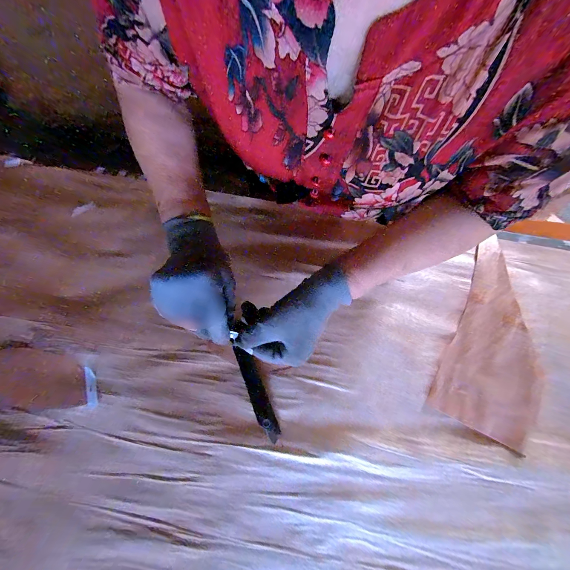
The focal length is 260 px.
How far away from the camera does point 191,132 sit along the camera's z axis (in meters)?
0.31

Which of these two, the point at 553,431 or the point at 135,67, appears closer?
the point at 135,67

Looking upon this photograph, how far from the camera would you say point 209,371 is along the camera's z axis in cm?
37.3

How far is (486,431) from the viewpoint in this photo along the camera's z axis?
1.148 ft

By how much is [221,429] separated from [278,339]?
0.19 meters

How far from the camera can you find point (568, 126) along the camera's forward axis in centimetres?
16.7

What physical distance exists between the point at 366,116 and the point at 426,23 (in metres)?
0.06

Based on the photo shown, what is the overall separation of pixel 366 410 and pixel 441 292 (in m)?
0.22

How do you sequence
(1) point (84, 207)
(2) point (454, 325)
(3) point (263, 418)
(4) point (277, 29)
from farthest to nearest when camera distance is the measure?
(1) point (84, 207) → (2) point (454, 325) → (3) point (263, 418) → (4) point (277, 29)

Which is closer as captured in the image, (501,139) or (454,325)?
(501,139)

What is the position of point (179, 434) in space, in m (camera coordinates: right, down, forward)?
(-0.143, 0.203, 0.351)

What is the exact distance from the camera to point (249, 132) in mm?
246

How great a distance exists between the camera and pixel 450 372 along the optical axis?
0.38m

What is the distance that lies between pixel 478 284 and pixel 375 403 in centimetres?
25.0

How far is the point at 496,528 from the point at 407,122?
496 millimetres

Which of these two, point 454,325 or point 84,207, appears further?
point 84,207

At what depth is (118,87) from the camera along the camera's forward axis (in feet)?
0.91

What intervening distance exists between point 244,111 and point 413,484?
489 millimetres

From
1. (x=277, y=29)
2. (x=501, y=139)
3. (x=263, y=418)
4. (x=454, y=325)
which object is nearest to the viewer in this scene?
(x=277, y=29)

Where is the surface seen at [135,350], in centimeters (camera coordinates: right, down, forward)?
(-22.1, 9.8, 38.4)

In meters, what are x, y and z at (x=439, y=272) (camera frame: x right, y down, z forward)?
(0.248, -0.020, 0.417)

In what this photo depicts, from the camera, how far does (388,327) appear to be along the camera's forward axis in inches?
15.76

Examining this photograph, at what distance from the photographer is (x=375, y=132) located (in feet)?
0.66
